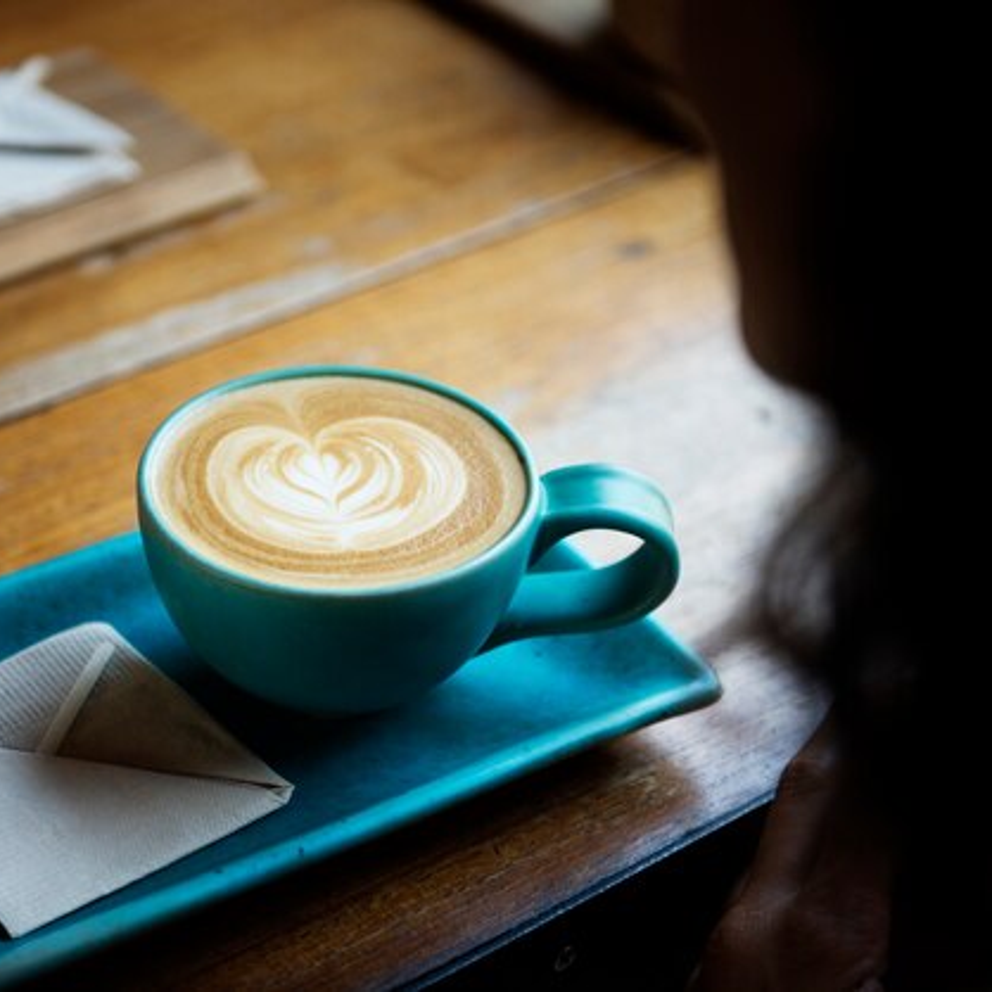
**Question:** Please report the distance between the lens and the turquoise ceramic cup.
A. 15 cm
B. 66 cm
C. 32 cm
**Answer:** B. 66 cm

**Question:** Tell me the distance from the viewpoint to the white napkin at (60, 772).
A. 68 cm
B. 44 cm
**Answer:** A. 68 cm

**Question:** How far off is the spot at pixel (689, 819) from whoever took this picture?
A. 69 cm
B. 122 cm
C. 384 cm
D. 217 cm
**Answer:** A. 69 cm

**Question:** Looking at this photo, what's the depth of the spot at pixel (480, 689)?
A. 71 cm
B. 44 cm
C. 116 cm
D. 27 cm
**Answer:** A. 71 cm

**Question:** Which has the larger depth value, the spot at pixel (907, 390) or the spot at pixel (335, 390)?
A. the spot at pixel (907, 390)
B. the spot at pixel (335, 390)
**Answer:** B. the spot at pixel (335, 390)

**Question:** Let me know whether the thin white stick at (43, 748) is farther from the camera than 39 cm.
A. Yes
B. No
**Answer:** A. Yes

